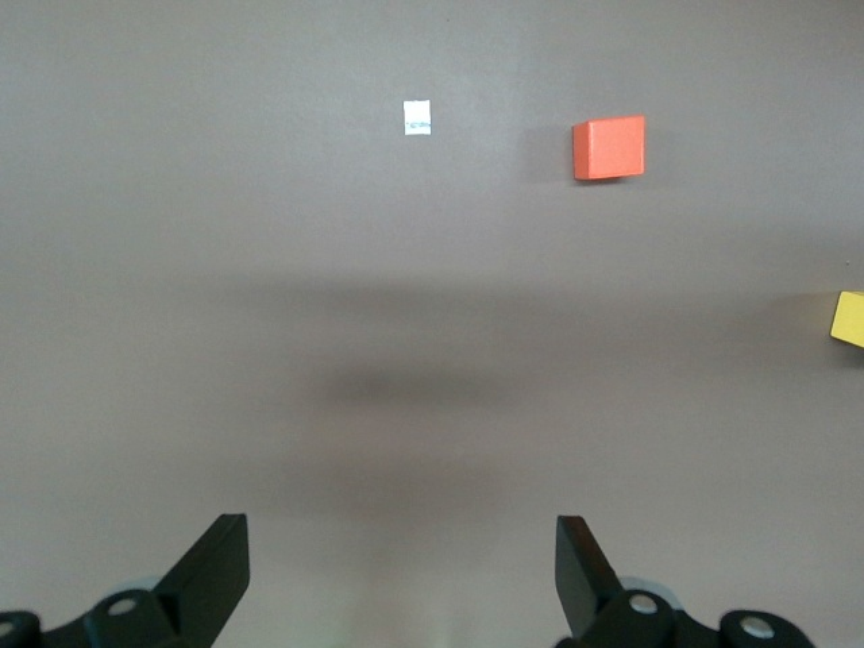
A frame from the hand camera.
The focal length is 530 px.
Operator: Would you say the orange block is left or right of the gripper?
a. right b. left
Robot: a.
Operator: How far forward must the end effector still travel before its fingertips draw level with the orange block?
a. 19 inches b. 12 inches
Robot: b.
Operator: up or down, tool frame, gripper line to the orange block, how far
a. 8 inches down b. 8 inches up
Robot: b.
